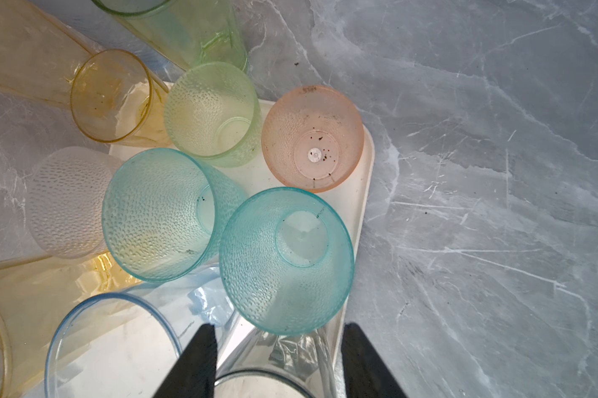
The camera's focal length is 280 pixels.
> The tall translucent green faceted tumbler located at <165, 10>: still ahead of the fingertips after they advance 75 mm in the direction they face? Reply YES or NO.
YES
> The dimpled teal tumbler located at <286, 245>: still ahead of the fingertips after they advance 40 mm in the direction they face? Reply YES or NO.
YES
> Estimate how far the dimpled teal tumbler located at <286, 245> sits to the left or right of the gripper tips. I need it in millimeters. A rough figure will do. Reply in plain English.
Lining my fingers up with the dimpled teal tumbler located at <286, 245> takes a sideways move of 3 mm to the right.
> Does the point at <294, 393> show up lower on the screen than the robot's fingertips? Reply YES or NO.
YES.
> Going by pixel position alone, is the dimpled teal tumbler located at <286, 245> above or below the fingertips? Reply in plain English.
The dimpled teal tumbler located at <286, 245> appears above the fingertips in the photo.
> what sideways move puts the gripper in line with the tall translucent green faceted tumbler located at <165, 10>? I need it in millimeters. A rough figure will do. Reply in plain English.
The left/right displacement of the tall translucent green faceted tumbler located at <165, 10> relative to the tool tip is 68 mm to the left.
